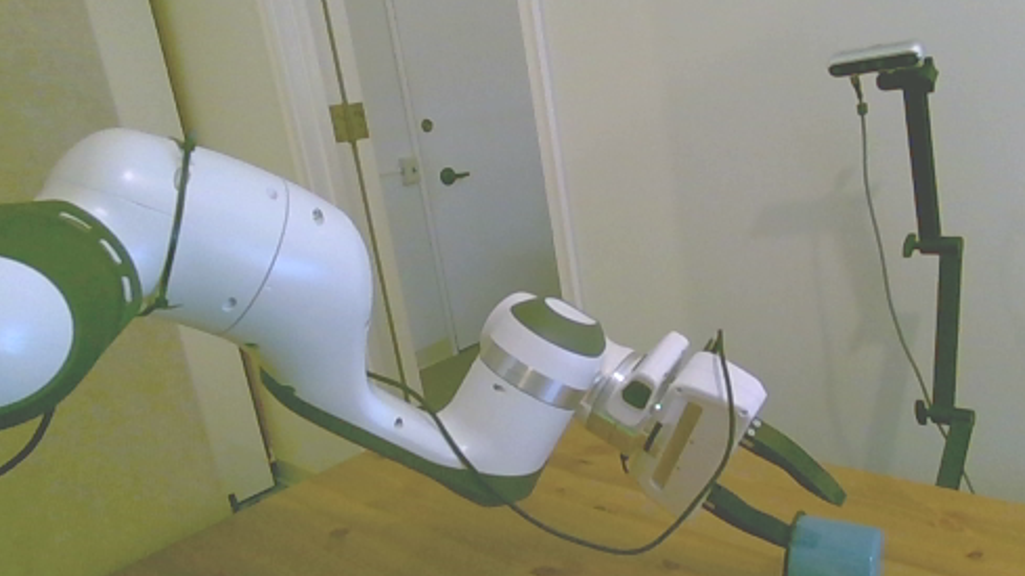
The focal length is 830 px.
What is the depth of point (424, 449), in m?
0.636
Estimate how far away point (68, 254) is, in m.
0.391
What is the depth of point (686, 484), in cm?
77.2
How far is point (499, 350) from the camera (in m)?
0.670
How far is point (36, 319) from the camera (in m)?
0.373
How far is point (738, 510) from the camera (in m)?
0.766
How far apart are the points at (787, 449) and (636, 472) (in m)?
0.167
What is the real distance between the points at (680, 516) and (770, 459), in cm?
14.7
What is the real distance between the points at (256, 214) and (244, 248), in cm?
2.2
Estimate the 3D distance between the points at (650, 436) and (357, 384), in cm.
28.5
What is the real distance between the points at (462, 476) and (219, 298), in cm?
24.9
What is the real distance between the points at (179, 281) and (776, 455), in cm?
46.7
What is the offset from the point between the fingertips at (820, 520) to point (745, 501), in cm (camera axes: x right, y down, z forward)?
-5.9, -0.6, 4.5
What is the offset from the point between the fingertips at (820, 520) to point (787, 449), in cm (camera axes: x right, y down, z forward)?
-3.5, -6.8, -2.6
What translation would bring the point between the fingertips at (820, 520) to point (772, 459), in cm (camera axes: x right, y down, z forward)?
-4.8, -5.9, -3.0
